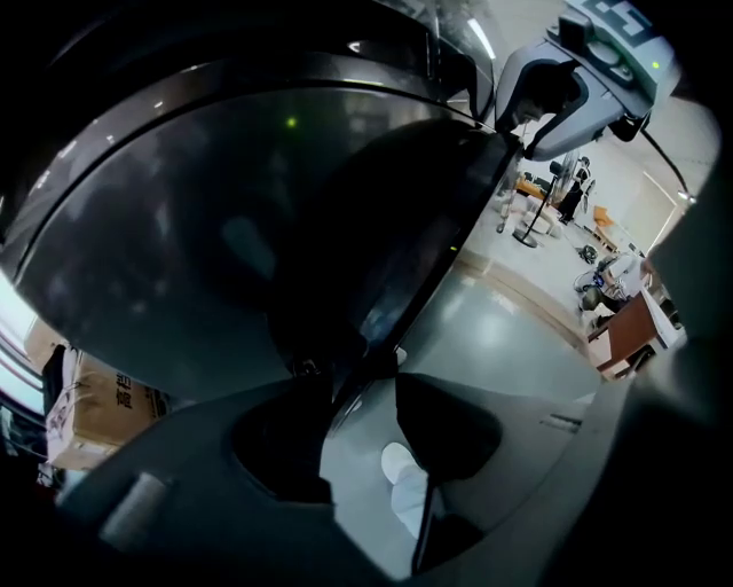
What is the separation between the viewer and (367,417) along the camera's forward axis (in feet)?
1.740
